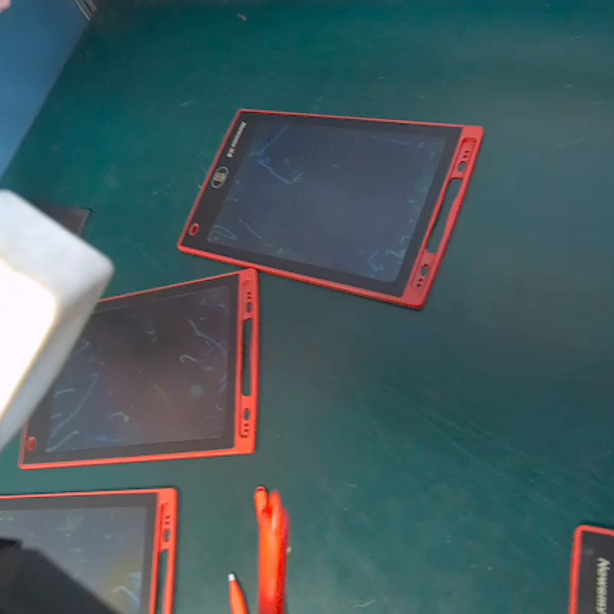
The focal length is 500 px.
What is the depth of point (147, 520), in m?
0.383
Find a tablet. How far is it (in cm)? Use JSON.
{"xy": [330, 200], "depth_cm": 41.6}
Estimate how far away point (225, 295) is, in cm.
42.4
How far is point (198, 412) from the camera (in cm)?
39.7
